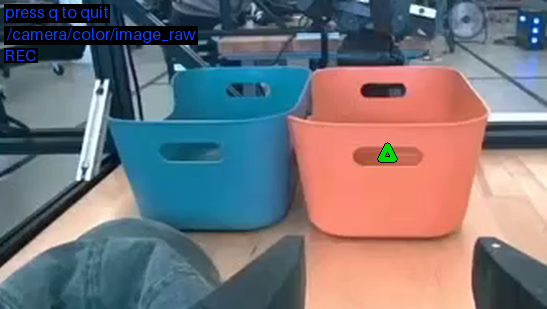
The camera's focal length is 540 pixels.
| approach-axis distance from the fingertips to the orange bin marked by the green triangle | 33.6 centimetres |
